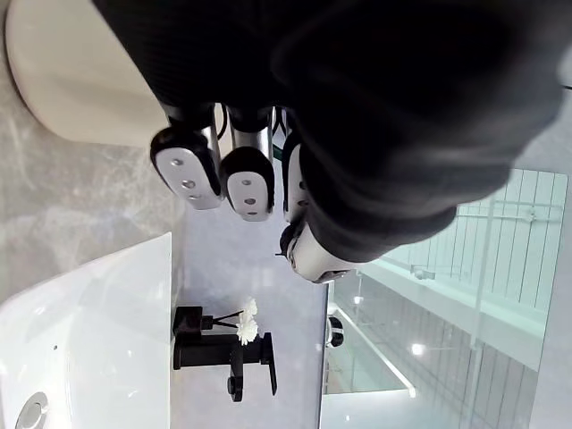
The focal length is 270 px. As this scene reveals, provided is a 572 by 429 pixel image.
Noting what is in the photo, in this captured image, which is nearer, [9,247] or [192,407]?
[9,247]

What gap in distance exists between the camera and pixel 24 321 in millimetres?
264

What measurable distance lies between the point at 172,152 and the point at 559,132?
38.41 inches

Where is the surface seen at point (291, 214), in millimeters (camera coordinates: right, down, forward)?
(0, -4, 101)

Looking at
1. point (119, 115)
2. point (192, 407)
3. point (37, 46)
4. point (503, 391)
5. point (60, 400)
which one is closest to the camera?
point (37, 46)

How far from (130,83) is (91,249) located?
12.7 cm

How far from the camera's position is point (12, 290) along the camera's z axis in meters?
0.121

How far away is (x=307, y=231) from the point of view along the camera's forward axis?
9.0 centimetres

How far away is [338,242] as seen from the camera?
7.3cm

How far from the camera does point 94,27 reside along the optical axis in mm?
98

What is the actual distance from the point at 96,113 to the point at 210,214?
1.291 feet

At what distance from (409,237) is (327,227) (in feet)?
0.066

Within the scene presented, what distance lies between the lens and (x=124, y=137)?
15.3cm

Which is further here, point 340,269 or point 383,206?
point 340,269

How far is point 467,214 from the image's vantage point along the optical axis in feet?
2.493

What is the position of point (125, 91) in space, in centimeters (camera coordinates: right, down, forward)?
(-7.6, -6.1, 12.3)

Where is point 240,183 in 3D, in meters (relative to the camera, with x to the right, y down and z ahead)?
(-0.019, -0.015, 0.100)

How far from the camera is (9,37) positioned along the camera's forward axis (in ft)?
0.315

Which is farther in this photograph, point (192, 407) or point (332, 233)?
point (192, 407)

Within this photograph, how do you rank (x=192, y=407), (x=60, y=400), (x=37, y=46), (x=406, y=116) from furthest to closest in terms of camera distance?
1. (x=192, y=407)
2. (x=60, y=400)
3. (x=37, y=46)
4. (x=406, y=116)

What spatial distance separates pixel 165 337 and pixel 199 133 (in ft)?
1.313

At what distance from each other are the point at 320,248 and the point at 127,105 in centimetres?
11.9

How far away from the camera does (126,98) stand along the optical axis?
0.414 feet
